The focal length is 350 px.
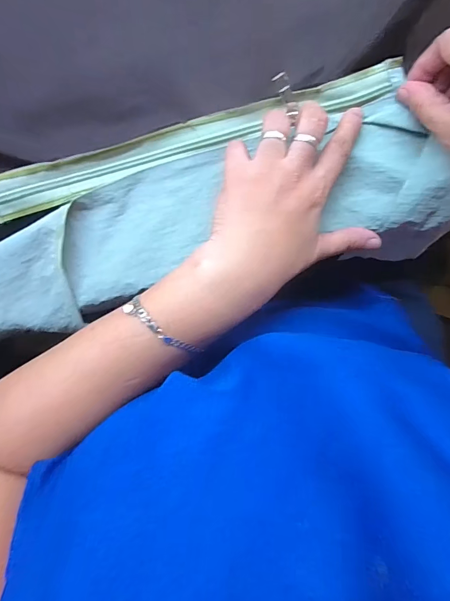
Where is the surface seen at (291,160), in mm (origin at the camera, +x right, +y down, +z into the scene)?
(45, -94, 228)

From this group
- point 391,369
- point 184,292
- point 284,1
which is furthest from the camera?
point 284,1

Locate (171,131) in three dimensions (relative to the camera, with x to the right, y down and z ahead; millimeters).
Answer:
(-40, -129, 261)

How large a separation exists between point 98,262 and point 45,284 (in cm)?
4.8

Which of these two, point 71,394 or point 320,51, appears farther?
point 320,51

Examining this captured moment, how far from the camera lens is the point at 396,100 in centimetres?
25.2

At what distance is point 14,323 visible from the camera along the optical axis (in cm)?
31.0

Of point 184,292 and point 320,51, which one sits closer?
point 184,292

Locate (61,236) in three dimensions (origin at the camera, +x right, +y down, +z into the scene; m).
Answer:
(-0.127, -0.052, 0.277)

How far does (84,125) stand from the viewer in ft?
0.892

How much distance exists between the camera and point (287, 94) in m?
0.253

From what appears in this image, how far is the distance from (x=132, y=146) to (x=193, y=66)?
0.076 meters

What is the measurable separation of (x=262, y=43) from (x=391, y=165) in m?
0.135

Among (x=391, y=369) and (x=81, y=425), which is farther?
(x=81, y=425)

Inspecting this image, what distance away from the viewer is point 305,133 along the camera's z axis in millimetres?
226

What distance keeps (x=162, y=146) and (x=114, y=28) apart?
0.327ft

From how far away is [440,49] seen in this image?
0.211 meters

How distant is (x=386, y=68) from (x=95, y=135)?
226mm

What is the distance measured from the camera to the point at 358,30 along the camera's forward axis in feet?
0.783

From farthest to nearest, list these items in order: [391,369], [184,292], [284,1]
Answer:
[284,1]
[184,292]
[391,369]

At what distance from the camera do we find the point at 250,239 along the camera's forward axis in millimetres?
222

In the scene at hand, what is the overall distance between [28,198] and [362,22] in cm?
27.8

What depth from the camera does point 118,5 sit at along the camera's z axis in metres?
0.259
